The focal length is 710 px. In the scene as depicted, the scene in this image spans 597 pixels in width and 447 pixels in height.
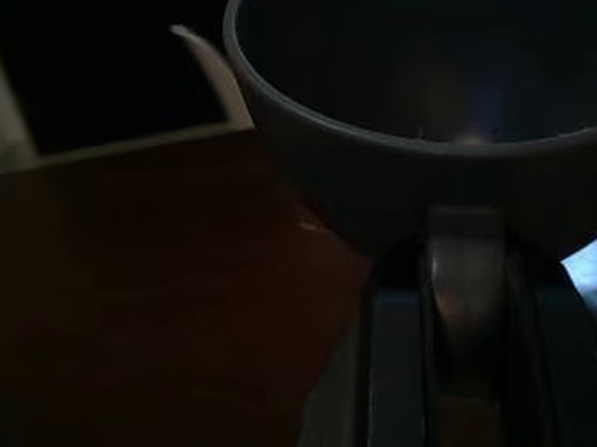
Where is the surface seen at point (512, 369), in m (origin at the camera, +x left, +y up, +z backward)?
(-0.026, -0.018, -0.087)

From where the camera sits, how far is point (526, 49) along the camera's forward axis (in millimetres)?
159

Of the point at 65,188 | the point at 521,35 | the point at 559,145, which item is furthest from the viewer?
the point at 65,188

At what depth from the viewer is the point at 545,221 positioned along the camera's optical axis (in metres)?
0.105

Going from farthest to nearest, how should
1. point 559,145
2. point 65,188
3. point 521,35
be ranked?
point 65,188, point 521,35, point 559,145

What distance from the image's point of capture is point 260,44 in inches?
5.44

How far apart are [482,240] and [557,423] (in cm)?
3.1

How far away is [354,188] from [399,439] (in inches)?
1.82

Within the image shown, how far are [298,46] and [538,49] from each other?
2.21 inches

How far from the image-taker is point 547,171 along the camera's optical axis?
9.6cm

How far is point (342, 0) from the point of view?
15.6 cm

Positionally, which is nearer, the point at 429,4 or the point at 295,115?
the point at 295,115

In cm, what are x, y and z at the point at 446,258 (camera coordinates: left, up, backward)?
(-2.0, -0.5, -9.3)

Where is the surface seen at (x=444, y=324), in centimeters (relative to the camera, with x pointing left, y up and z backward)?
(-1.9, -1.3, -9.1)

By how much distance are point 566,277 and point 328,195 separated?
0.135ft

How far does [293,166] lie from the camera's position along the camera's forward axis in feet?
0.383

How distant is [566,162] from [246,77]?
0.164 feet

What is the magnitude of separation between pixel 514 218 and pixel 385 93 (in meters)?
0.075

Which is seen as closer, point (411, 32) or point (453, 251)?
point (453, 251)

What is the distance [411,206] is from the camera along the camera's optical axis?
0.344 ft

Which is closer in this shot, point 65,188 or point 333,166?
point 333,166

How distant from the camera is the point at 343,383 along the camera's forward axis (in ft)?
0.258

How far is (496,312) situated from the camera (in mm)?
91
